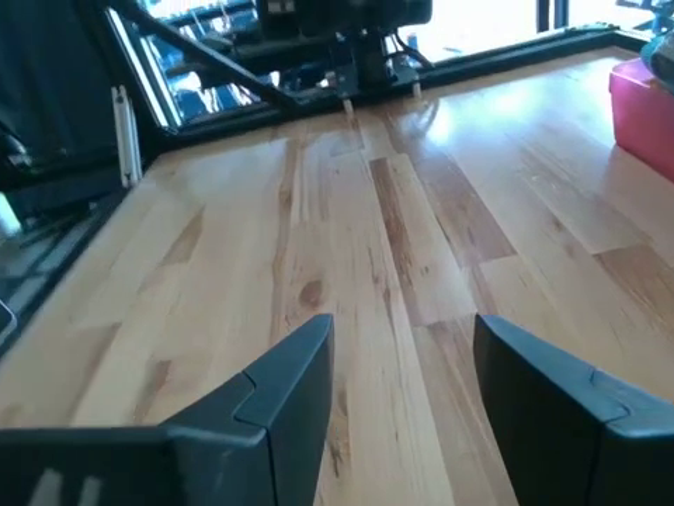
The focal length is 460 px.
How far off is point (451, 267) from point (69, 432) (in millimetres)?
308

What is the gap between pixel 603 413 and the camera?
0.059 m

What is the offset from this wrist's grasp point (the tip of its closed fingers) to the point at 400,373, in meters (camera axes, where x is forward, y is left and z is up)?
(0.152, -0.020, -0.050)

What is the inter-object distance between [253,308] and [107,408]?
0.112 meters

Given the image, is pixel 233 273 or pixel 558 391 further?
pixel 233 273

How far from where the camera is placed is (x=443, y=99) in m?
0.653

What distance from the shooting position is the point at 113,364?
0.330 metres

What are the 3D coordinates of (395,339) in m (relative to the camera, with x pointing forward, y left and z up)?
(0.282, -0.037, -0.054)

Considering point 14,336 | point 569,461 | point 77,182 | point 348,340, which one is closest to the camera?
point 569,461

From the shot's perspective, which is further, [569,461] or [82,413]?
[82,413]

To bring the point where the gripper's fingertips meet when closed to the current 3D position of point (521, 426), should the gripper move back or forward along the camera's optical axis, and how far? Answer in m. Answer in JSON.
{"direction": "back", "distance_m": 0.029}

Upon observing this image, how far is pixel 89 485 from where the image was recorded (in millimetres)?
38

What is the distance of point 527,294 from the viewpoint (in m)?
0.286

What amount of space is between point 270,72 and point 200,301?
808 millimetres

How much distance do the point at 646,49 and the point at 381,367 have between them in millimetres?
355

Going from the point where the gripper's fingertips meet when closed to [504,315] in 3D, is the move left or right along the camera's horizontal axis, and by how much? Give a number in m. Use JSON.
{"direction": "right", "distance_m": 0.087}

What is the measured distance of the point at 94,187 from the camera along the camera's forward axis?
0.770 m

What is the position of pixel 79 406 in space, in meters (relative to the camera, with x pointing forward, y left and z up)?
(0.303, 0.166, -0.100)

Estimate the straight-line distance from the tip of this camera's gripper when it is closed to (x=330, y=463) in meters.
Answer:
0.145

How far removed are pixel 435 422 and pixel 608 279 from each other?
0.149 meters

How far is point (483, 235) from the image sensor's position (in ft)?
1.147

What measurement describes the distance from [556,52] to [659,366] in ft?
2.064

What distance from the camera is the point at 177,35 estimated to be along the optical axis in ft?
2.100

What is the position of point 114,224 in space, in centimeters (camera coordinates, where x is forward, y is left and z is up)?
(54.4, 25.7, 3.3)

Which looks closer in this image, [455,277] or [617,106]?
[455,277]

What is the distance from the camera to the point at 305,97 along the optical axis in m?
0.722

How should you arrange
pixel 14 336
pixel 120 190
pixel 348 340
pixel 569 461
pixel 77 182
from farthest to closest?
pixel 77 182 → pixel 120 190 → pixel 14 336 → pixel 348 340 → pixel 569 461
